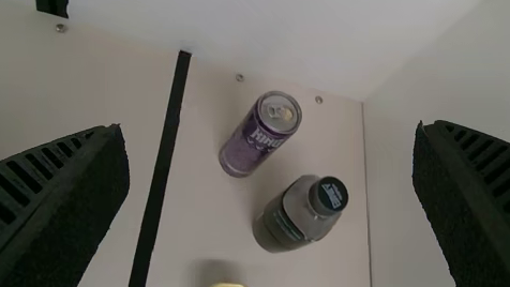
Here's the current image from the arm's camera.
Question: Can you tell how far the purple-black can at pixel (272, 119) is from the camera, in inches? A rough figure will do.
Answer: 19 in

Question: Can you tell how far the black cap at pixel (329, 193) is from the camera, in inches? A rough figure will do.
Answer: 17 in

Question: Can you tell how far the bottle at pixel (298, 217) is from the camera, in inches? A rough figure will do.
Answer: 18 in

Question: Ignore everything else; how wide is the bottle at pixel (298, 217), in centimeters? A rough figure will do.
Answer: 7 cm

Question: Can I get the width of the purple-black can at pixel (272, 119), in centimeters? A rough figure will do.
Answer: 5 cm

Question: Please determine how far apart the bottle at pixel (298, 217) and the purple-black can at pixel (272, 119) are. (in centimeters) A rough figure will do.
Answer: 11 cm

